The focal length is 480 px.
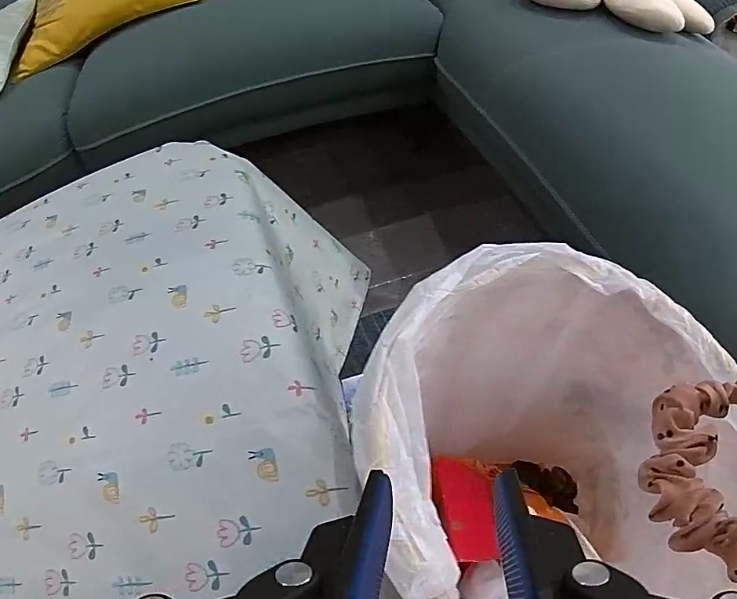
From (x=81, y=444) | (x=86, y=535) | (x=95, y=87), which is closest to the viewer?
(x=86, y=535)

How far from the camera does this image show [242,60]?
744mm

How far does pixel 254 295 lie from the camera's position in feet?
1.021

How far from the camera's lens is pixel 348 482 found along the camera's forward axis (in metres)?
0.236

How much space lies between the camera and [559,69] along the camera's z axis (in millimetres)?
616

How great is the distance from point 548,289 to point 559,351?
6.5 centimetres

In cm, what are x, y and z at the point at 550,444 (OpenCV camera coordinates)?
(16.5, 13.2, 40.6)

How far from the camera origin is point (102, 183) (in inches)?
16.05

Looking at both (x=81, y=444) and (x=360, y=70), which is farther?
(x=360, y=70)

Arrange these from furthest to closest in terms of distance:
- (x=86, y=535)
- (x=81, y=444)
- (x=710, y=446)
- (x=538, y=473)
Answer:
(x=538, y=473)
(x=81, y=444)
(x=86, y=535)
(x=710, y=446)

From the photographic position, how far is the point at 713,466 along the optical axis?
24.9 cm

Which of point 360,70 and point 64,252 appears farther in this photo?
point 360,70

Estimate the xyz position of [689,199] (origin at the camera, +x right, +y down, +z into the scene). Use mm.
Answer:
(357, -126, 453)

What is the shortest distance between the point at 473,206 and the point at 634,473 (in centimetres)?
76.6

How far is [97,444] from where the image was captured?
0.250 metres

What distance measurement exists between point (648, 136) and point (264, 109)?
632 mm

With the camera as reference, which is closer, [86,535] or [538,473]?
[86,535]

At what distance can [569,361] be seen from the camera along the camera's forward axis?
34.2 centimetres

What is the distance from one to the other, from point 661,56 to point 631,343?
25.05 inches

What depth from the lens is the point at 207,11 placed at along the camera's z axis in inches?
30.24

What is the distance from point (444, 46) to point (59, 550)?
0.906 m

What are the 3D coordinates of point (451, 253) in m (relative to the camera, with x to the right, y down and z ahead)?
(0.161, -0.092, 0.940)

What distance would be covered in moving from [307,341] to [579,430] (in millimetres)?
256
